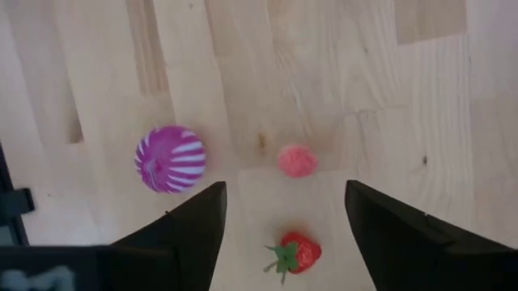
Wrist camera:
Does nudging the small pink round toy fruit @ (170, 158) on its right side, as the camera sees it, move it closer or farther, relative to the pink ball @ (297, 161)?

farther

If the pink ball and the small pink round toy fruit @ (170, 158) were both pushed leftward across the camera's view, which of the pink ball or the small pink round toy fruit @ (170, 158) would be in the lead?

the small pink round toy fruit

If y counts upward from the bottom of the image, does max(y of the small strawberry @ (297, 251), y of the pink ball) equal the y of the small strawberry @ (297, 251)?

no

